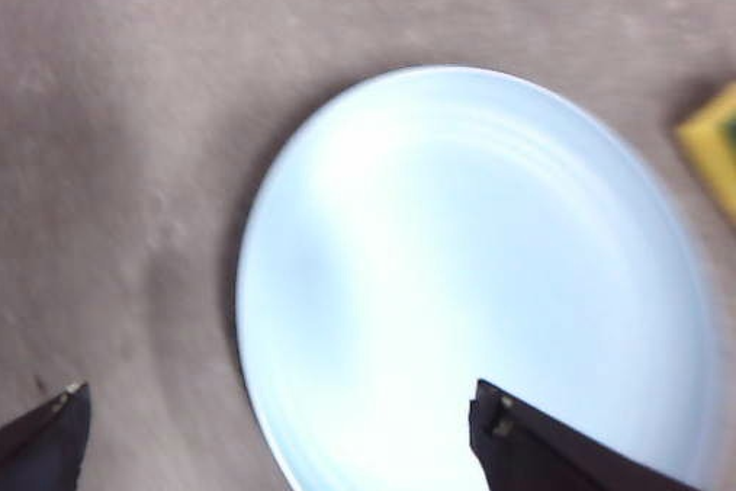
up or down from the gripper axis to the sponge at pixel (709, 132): up
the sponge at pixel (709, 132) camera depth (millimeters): 316
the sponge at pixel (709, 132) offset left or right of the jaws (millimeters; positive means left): -204
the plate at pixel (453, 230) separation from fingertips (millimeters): 162
